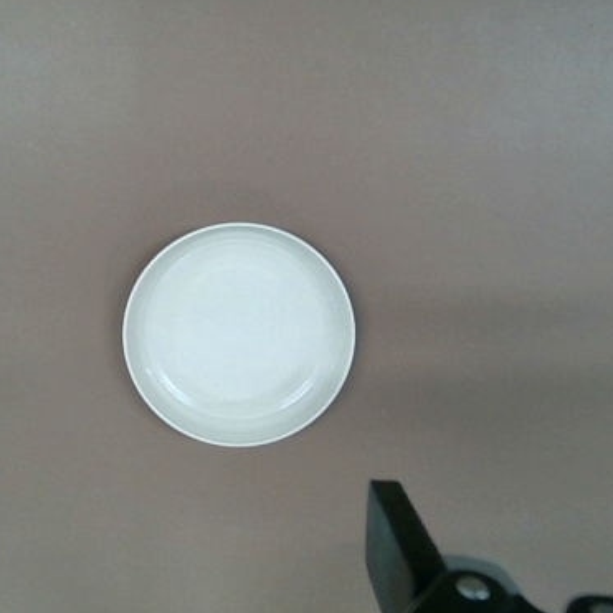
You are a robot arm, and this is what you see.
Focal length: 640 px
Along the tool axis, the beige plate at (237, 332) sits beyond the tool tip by 0.400 meters.
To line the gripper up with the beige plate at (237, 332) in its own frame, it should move 0.023 meters to the right and 0.050 meters down.
